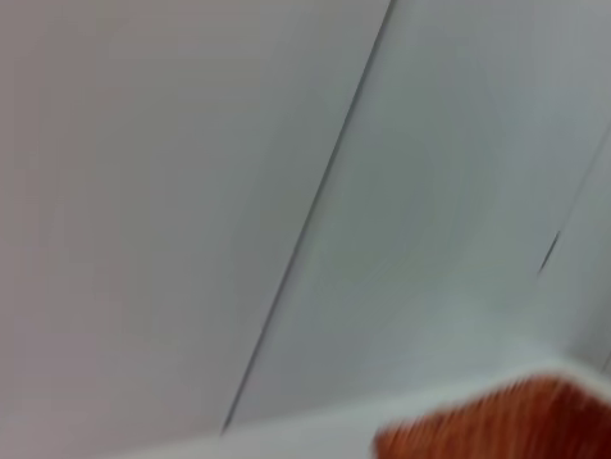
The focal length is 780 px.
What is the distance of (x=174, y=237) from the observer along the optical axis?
1.362 ft

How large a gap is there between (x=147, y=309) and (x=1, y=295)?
0.085 metres

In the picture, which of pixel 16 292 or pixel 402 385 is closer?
pixel 16 292

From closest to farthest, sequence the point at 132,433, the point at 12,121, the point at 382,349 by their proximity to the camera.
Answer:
the point at 12,121 → the point at 132,433 → the point at 382,349

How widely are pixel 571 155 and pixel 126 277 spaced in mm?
486

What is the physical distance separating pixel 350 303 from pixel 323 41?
8.14 inches

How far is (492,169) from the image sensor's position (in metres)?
0.633

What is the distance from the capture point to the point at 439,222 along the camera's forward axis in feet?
1.999

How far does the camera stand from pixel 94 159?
0.360 m

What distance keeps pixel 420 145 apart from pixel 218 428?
0.235 m

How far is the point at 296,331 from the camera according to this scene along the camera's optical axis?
0.530m

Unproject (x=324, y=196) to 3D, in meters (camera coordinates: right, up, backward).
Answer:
(0.012, 0.021, -0.491)

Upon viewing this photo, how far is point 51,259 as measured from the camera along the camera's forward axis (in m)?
0.367

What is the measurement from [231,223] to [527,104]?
1.001 feet

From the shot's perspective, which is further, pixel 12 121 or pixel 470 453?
pixel 470 453

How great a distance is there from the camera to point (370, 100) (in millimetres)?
483

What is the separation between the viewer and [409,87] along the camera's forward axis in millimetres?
505

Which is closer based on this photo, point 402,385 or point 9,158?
point 9,158

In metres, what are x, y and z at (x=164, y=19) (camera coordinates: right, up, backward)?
(-0.063, 0.094, -0.356)

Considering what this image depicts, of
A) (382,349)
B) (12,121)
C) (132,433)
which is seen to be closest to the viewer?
(12,121)

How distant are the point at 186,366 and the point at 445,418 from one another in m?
0.153

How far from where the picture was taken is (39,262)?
36.2 centimetres

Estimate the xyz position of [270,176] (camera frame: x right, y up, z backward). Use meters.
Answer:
(-0.020, 0.031, -0.448)
